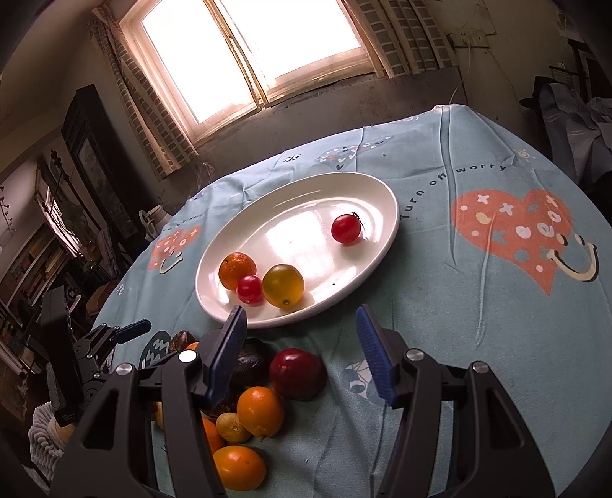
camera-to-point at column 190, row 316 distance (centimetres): 27.5
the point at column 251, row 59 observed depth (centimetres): 79.5
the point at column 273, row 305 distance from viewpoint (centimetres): 20.5
